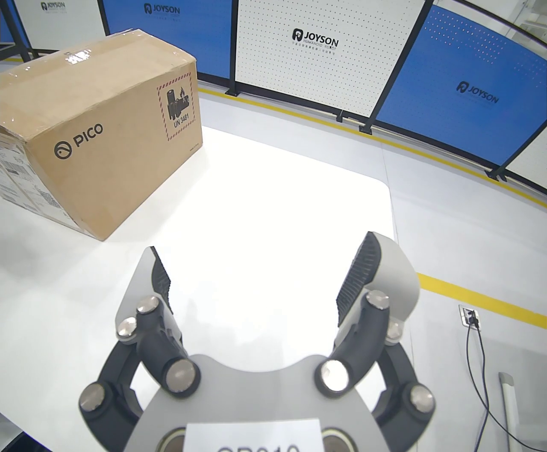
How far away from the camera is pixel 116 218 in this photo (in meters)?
0.311

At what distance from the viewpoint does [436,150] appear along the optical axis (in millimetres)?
2076

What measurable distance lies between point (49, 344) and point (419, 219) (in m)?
1.808

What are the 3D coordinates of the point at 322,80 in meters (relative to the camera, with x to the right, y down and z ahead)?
(0.559, -1.461, 1.923)

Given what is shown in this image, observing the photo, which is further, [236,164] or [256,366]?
[236,164]

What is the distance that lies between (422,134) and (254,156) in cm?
242.4

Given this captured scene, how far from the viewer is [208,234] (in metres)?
0.332

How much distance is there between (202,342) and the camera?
0.248 metres

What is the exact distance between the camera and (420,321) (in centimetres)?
102.1

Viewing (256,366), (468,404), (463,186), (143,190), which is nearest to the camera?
(256,366)

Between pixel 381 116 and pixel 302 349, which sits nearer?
pixel 302 349

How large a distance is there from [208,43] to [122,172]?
242.8 cm

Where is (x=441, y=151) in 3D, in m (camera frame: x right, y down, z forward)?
(1.881, -0.850, 2.077)

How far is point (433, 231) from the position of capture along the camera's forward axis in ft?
4.520

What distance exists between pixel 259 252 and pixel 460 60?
8.185ft

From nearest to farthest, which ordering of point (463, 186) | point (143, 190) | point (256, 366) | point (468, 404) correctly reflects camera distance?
point (256, 366)
point (143, 190)
point (468, 404)
point (463, 186)

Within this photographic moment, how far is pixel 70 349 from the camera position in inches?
8.84

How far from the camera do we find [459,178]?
1.826 metres

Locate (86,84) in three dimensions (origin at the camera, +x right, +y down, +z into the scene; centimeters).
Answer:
(-20.9, -17.3, 22.3)

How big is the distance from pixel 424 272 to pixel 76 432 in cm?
149.8

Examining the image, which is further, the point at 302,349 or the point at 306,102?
the point at 306,102

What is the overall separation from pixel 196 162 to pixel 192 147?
3.5 centimetres

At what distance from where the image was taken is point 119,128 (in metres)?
0.255
